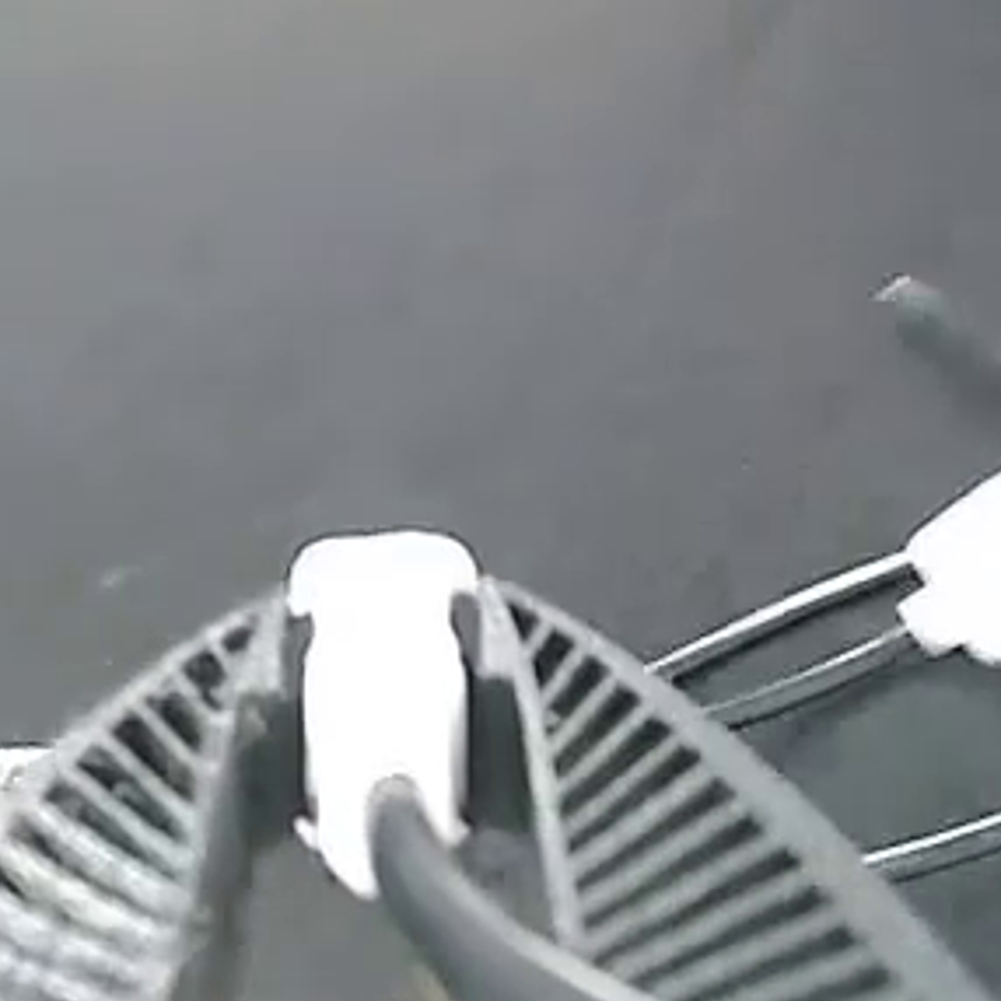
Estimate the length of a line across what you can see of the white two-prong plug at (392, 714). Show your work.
Real span ~ 1.2 cm
Edge pixels: (302, 714), (467, 714)
Apparent span = 467 - 302 = 165 px
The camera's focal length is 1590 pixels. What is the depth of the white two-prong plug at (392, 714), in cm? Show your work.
Depth = focal length * real span / apparent span = 1590 * 1.2 / 165 = 11.6 cm
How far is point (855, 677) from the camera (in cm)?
30.0
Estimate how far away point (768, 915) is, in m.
0.093
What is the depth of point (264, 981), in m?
0.317
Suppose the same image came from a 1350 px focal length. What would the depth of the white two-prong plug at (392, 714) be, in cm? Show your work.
Depth = focal length * real span / apparent span = 1350 * 1.2 / 165 = 9.8 cm
